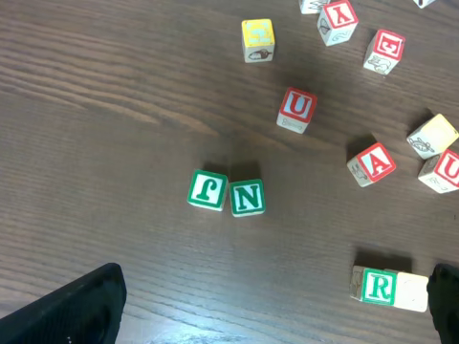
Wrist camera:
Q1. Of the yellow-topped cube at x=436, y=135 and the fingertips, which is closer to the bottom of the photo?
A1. The fingertips.

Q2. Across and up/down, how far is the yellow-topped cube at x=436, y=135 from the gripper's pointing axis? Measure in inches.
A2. Right 6.3 in / down 1.1 in.

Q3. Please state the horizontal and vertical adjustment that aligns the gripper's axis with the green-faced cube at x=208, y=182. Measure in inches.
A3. Left 2.2 in / down 2.2 in.

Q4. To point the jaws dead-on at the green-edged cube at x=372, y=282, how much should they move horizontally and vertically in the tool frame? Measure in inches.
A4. Right 3.4 in / down 5.2 in.

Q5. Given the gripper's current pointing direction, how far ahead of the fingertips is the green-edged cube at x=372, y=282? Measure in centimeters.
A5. 13.0 cm.

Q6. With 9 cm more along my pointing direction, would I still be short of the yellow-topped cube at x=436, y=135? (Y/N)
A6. Y.

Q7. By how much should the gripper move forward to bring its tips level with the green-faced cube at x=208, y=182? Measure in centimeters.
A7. 17.0 cm.

